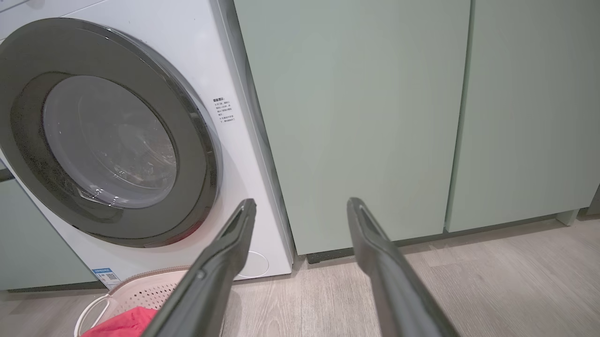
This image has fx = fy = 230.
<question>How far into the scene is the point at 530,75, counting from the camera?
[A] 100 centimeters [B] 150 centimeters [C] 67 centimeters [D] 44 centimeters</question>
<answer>D</answer>
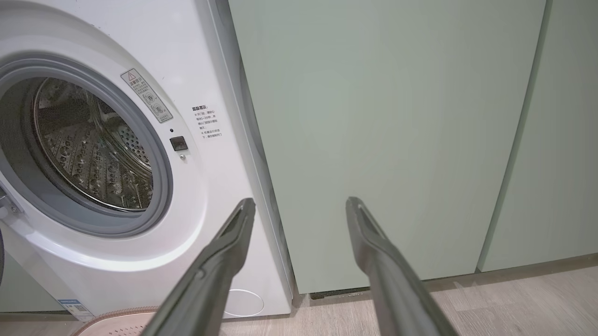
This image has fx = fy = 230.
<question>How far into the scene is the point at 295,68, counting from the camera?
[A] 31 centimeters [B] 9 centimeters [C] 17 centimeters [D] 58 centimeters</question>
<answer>A</answer>
